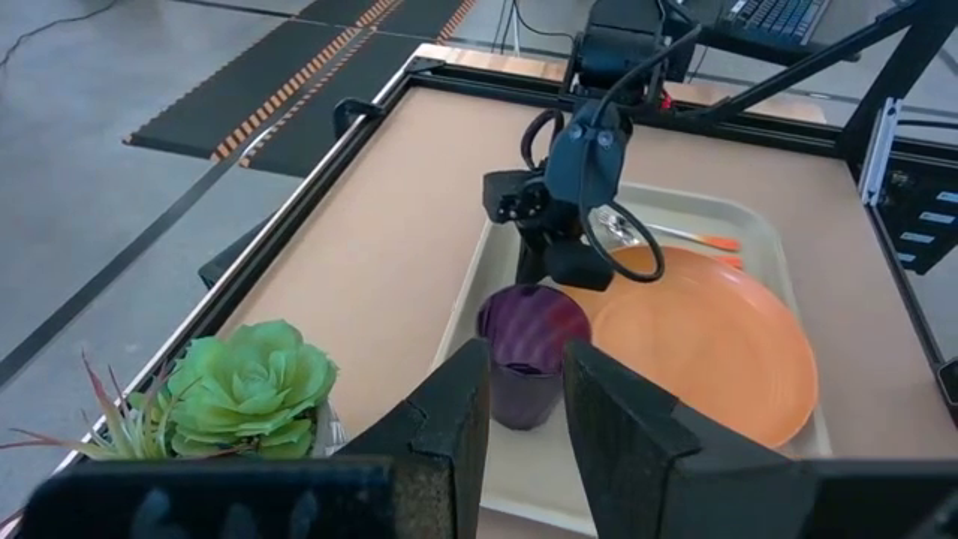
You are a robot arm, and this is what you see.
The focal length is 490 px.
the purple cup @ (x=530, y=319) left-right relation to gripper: Right
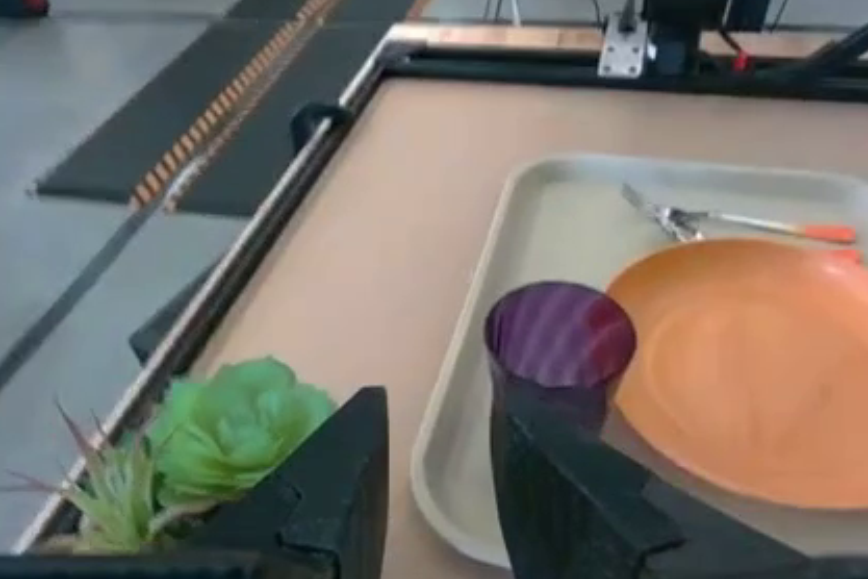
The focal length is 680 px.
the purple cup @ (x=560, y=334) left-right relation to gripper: Right
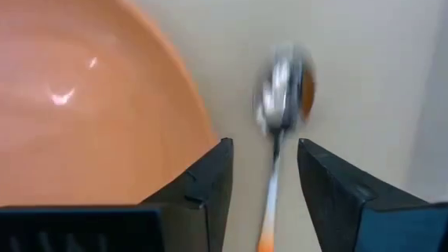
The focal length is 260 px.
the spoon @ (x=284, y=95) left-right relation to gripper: Right
